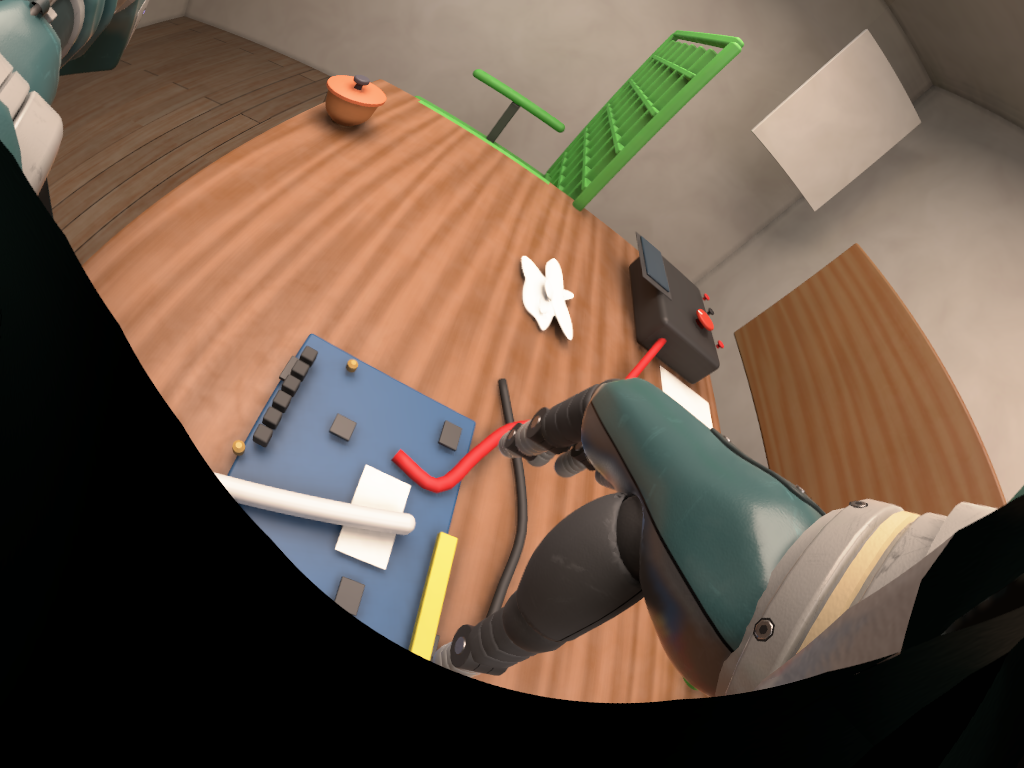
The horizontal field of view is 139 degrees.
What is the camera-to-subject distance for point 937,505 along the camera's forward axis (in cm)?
51.9

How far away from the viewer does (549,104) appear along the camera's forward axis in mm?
2205

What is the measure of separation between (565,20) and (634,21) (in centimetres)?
39.6

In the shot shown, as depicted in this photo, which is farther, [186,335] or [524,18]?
[524,18]

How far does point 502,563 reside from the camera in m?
0.432

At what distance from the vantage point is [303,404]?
384 mm

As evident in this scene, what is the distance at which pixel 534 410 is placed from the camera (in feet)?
1.895

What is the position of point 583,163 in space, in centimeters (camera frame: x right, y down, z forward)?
(22.4, -68.9, 119.0)

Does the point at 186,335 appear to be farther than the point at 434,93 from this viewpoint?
No

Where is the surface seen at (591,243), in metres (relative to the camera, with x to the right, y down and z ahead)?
(0.193, -0.341, 0.978)

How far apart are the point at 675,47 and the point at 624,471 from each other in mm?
1572

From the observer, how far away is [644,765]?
15 millimetres

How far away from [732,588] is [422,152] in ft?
2.943

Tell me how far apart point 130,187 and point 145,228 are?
1.329m

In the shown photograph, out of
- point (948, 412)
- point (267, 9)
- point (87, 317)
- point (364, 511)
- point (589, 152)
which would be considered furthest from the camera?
point (267, 9)

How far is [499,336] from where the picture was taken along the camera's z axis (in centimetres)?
61.2

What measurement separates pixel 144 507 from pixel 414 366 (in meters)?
0.489

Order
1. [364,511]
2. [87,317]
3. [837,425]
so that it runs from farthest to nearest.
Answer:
[837,425]
[364,511]
[87,317]

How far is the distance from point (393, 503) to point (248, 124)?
2143 mm

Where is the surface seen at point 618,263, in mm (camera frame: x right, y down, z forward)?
(267, -302, 1011)

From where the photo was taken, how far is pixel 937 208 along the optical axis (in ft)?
4.106

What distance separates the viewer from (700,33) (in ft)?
2.820
